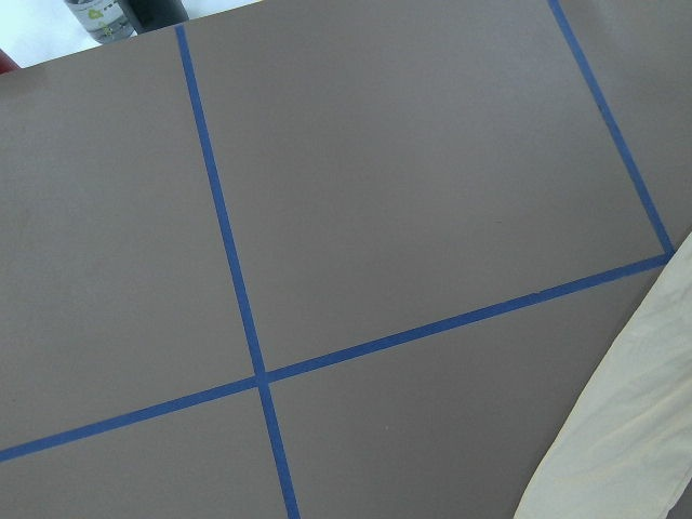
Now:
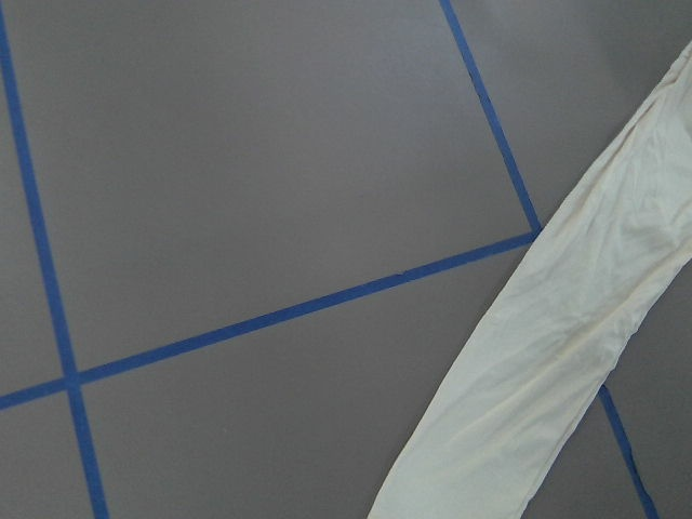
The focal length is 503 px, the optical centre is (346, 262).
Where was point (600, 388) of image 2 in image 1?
out of view
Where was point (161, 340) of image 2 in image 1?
[330, 348]
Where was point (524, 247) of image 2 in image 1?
[658, 268]
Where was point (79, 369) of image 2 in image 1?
[267, 369]
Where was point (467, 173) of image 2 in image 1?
[599, 200]
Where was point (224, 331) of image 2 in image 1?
[382, 342]
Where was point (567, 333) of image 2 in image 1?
out of view
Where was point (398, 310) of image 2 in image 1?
[537, 327]
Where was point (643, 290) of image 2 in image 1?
out of view
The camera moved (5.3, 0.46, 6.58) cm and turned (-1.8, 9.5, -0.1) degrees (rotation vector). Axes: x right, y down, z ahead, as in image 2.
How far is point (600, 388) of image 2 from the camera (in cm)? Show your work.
Same point in image 1: out of view, so can't triangulate
Estimated depth: about 42.7 cm
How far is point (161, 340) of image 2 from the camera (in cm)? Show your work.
Same point in image 1: (330, 348)
Lens distortion: small
With the camera's turn undone = (330, 348) rotated by (1.8, -9.5, 0.1) degrees = (245, 333)
Parallax in x = 245 - 161 = 84 px
Pixels from centre = 245 - 346 = -101 px
Depth = (focal length * move right - pixels from centre * move ahead) / parallax = (503 * 5.3 - (-101) * 6.58) / 84 = (2665.9 - (-664.58)) / 84 = 3330.48 / 84 = 39.6 cm
